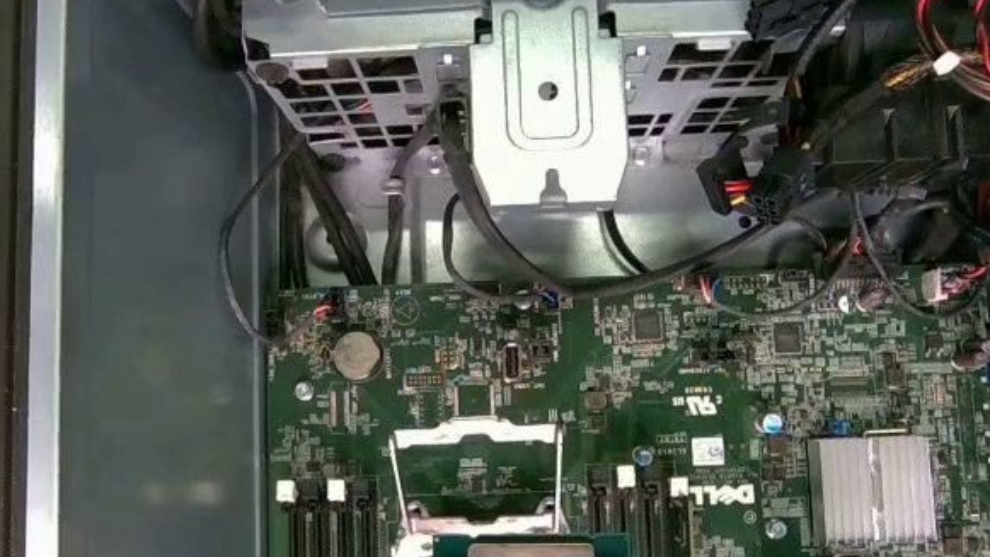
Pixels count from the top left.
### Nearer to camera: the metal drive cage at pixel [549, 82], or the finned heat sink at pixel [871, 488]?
the metal drive cage

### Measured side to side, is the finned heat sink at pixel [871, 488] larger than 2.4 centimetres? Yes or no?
yes

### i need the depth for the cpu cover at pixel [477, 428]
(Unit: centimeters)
28.4 centimetres

